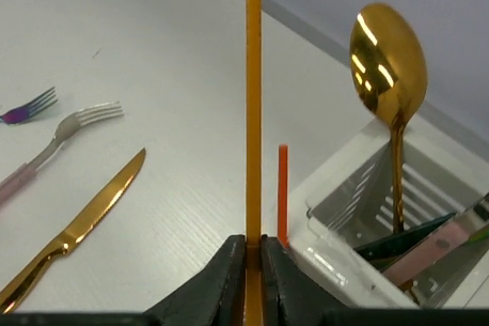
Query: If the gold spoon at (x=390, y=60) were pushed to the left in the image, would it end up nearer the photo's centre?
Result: yes
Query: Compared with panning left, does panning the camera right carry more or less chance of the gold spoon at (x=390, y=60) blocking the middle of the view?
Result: more
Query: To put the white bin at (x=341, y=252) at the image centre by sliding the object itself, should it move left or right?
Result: left
